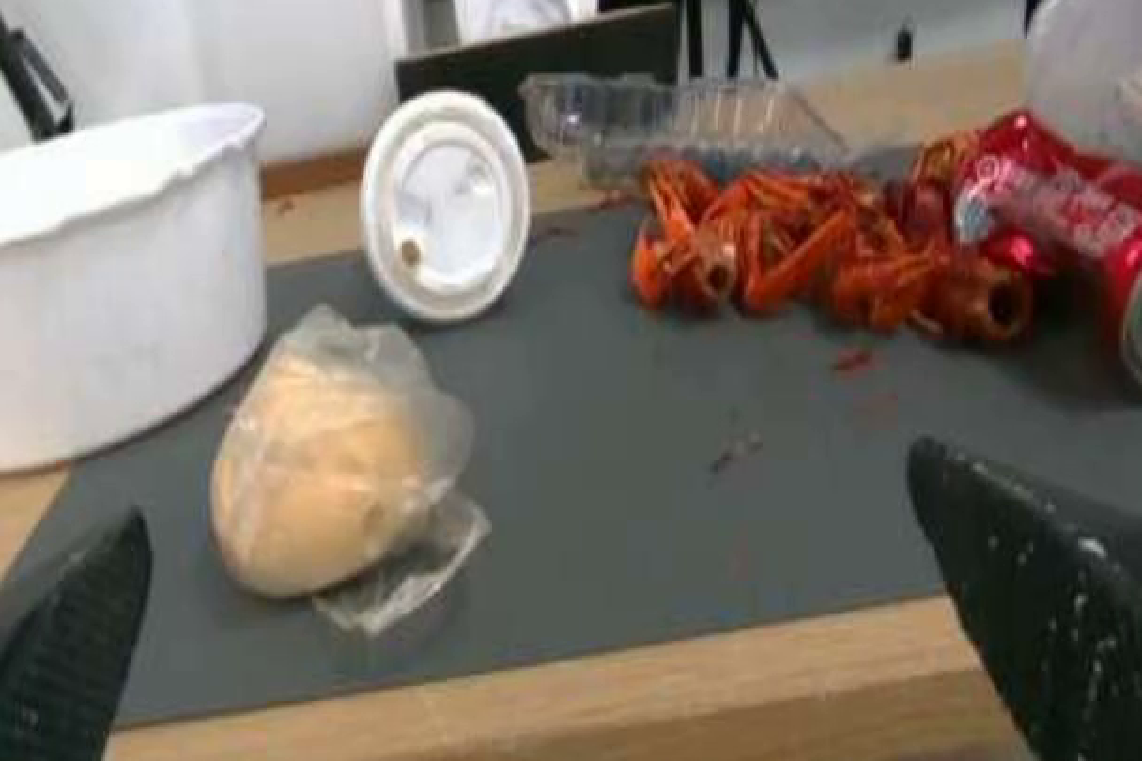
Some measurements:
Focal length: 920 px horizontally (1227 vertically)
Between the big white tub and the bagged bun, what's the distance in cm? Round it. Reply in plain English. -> I get 18 cm.
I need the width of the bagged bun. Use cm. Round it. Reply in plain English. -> That'd be about 9 cm.
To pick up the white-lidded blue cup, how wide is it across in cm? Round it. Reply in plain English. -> 9 cm
